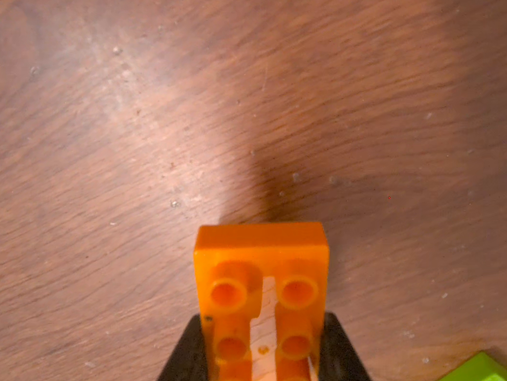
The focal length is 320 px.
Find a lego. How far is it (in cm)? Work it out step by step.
Location: (259, 265)
Edges: (203, 335), (322, 331)
Apparent size = sqrt((322 - 203)^2 + (335 - 331)^2) = 119 px
Real size ≈ 3.1 cm
Depth = focal length * real size / apparent size = 320 * 3.1 / 119 = 8.3 cm
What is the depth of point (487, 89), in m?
0.10
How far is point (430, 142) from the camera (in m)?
0.10
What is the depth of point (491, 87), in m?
0.10
